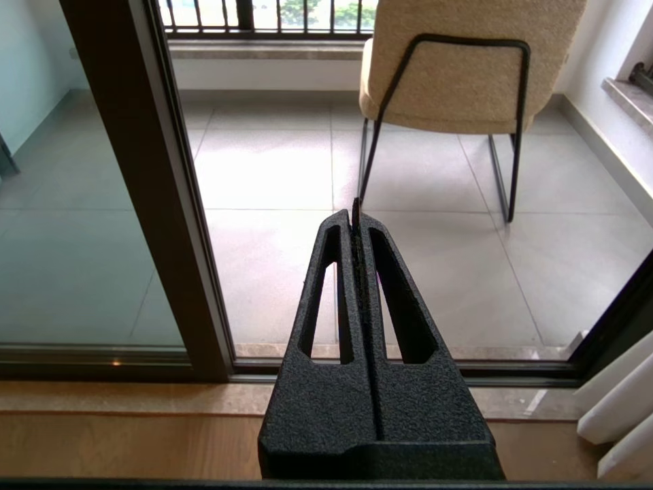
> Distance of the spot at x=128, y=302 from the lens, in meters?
0.997 m
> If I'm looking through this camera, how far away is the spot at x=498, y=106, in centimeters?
138.3 cm
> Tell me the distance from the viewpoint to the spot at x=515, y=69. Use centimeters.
127.9 cm
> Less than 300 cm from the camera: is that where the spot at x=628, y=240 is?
yes
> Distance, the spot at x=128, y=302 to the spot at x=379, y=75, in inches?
38.2 in
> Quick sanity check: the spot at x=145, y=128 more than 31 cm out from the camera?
yes
